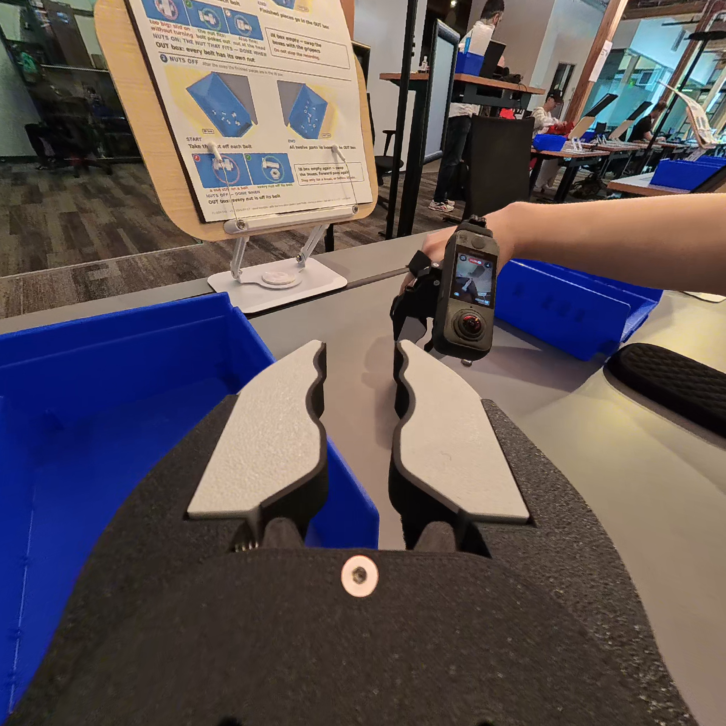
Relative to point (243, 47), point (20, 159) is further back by 4.04 meters.
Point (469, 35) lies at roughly 1.89 meters from the camera.
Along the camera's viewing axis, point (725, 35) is 3.52 meters out.
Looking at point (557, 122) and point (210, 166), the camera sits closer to point (210, 166).
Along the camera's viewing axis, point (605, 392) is 0.41 meters out.
